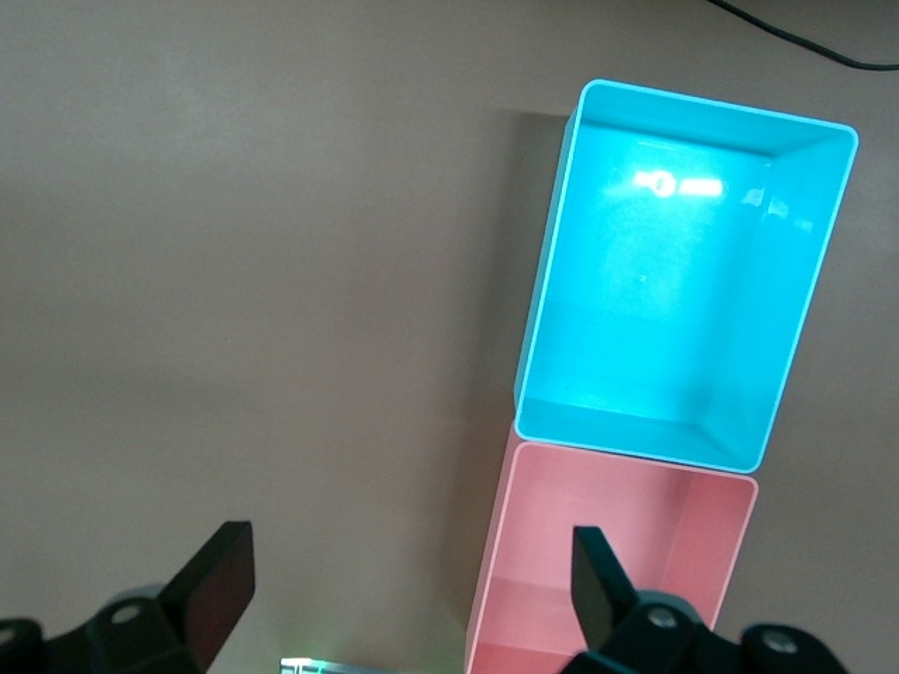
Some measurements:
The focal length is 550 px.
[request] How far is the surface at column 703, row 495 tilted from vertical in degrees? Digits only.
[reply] 5
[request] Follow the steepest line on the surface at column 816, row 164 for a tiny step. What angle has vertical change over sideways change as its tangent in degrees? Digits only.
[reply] 88
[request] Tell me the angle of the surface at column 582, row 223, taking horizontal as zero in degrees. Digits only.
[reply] 1
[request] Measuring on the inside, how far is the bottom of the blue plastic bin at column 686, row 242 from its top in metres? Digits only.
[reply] 0.10
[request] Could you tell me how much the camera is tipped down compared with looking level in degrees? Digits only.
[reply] 79
